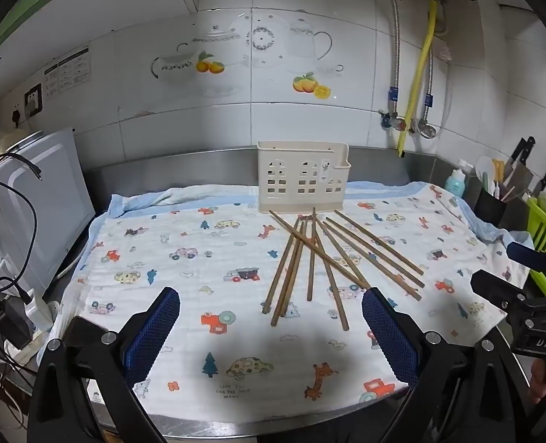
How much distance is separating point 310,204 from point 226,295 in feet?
0.892

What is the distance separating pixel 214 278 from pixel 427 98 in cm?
73.6

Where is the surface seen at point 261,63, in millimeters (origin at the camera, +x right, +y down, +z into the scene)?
(-25, -364, 431)

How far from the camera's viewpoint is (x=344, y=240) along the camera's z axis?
0.407 meters

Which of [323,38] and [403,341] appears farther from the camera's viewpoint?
[323,38]

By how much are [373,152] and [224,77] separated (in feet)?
1.453

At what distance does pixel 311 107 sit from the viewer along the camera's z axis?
51.2 cm

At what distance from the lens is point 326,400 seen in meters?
0.179

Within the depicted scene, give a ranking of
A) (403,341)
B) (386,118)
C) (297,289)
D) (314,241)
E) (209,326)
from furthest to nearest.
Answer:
(386,118), (314,241), (297,289), (209,326), (403,341)

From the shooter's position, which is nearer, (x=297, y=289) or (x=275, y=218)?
(x=297, y=289)

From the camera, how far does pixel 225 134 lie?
0.511 metres

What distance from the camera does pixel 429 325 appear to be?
24.5 cm

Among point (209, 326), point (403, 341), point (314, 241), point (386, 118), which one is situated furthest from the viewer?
point (386, 118)

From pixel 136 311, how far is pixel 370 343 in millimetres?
320

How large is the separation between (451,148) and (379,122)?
30.6cm

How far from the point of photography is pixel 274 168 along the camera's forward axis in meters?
0.431

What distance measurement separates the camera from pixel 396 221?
473mm

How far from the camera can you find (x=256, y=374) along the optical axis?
0.682ft

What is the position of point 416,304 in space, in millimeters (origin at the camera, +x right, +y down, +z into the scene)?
(221, 126, 281)

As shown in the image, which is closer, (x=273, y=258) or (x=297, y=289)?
(x=297, y=289)

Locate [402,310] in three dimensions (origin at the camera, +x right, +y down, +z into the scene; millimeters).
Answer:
(191, 129, 275)

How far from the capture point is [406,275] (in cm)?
33.1

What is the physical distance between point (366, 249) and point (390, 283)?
0.088 m
